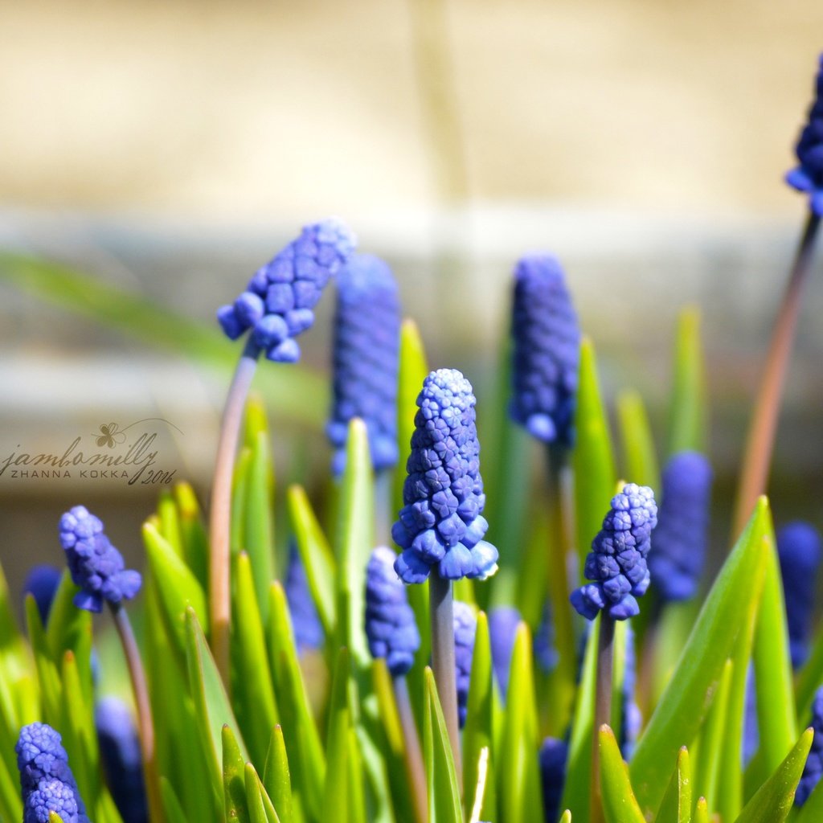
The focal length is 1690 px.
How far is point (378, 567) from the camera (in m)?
0.28
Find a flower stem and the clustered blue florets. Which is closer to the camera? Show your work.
Flower stem: at (226, 509), depth ≈ 28.1 cm
Clustered blue florets: at (366, 360), depth ≈ 31.4 cm
Compare the depths: 28.1 < 31.4
Closer to the camera: flower stem
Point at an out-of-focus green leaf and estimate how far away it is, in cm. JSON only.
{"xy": [702, 661], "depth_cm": 27.2}
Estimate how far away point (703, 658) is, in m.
0.27
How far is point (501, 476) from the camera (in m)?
0.38
